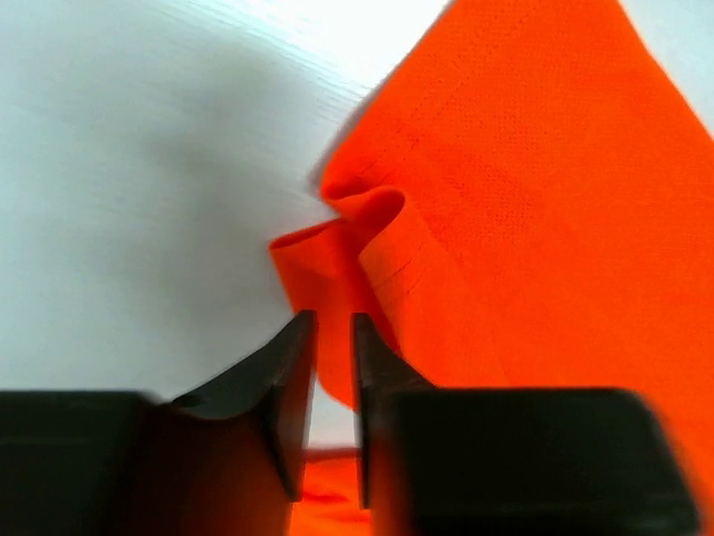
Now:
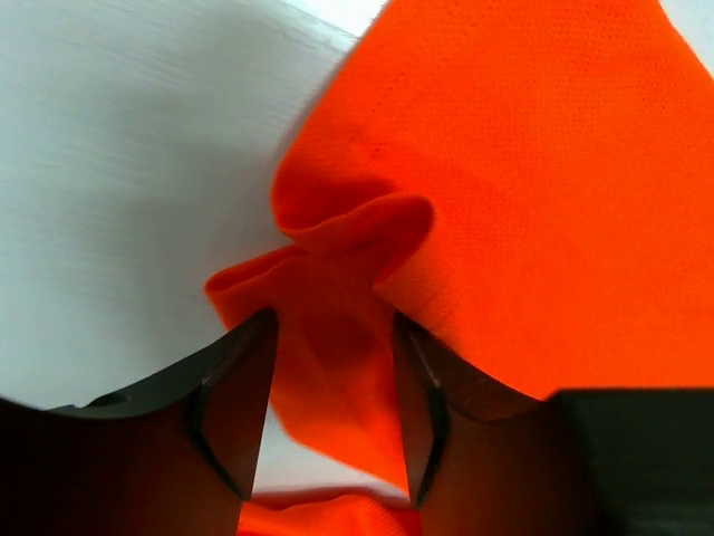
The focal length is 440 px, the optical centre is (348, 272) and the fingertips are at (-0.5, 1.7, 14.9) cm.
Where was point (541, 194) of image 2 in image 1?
[544, 183]
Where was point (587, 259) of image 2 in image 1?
[581, 243]
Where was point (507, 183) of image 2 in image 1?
[516, 173]
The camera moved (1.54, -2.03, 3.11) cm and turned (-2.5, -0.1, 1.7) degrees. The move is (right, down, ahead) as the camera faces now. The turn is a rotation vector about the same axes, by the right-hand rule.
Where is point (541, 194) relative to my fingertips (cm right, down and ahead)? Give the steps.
Same point in image 1: (544, 183)
Lens distortion: small
Corrected for the turn = (544, 183) rotated by (2.5, 0.1, -1.7) degrees = (544, 157)
Shift in y = 157 - 194 = -37 px
Pixels from centre = 157 - 272 = -115 px
Depth = (focal length × move down - pixels from centre × move ahead) / shift = (440 × (-2.03) - (-115) × 3.11) / (-37) = (-893.2 - (-357.65)) / (-37) = -535.55 / (-37) = 14.5 cm
Right of the camera = (x - centre x) × depth / focal length = (541 - 348) × 14.5 / 440 = 6.4 cm
Down from the camera = (y - centre y) × depth / focal length = (194 - 272) × 14.5 / 440 = -2.6 cm
From the fingertips = (right, down, depth) - fingertips = (6.4, -2.6, 14.5) - (-0.5, 1.7, 14.9) = (6.9, -4.3, -0.4) cm
Would closing now pinch that exact spot? no
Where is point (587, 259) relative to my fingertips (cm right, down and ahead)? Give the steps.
Same point in image 1: (581, 243)
Lens distortion: small
Corrected for the turn = (581, 243) rotated by (2.5, 0.1, -1.7) degrees = (582, 217)
Shift in y = 217 - 259 = -42 px
Pixels from centre = 217 - 272 = -55 px
Depth = (focal length × move down - pixels from centre × move ahead) / shift = (440 × (-2.03) - (-55) × 3.11) / (-42) = (-893.2 - (-171.05)) / (-42) = -722.15 / (-42) = 17.2 cm
Right of the camera = (x - centre x) × depth / focal length = (587 - 348) × 17.2 / 440 = 9.3 cm
Down from the camera = (y - centre y) × depth / focal length = (259 - 272) × 17.2 / 440 = -0.5 cm
From the fingertips = (right, down, depth) - fingertips = (9.3, -0.5, 17.2) - (-0.5, 1.7, 14.9) = (9.8, -2.2, 2.3) cm
Would closing now pinch that exact spot? no
